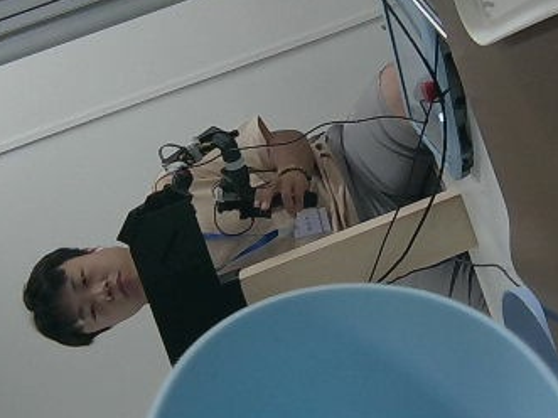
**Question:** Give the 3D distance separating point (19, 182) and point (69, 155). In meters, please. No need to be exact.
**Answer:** 0.19

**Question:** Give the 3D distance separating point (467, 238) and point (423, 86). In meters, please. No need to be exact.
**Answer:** 0.33

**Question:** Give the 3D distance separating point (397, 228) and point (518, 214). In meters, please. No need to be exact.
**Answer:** 0.62

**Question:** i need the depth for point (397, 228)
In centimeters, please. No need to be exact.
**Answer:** 130

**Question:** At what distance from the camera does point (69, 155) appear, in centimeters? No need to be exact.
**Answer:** 262

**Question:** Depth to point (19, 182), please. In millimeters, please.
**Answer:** 2619

